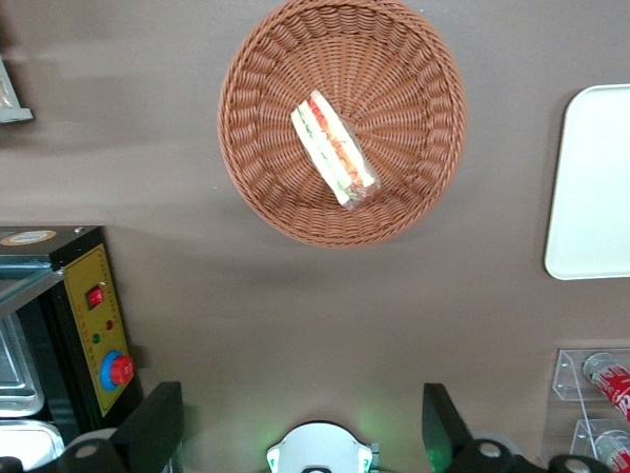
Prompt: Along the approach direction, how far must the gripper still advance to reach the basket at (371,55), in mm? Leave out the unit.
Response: 368

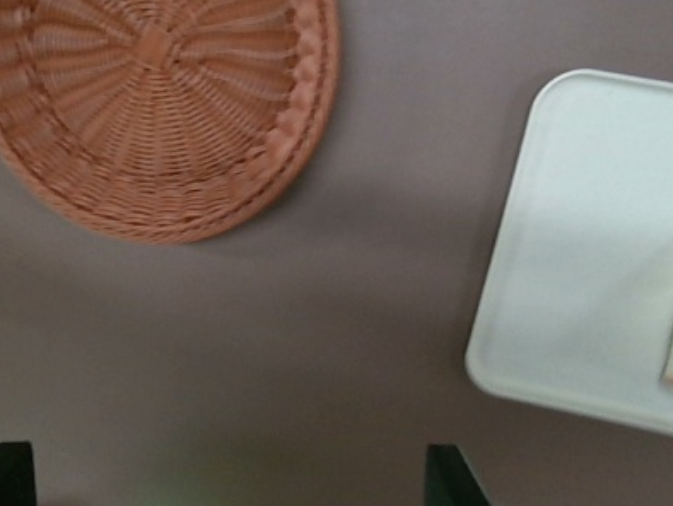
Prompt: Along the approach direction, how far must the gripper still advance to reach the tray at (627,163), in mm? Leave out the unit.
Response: 333

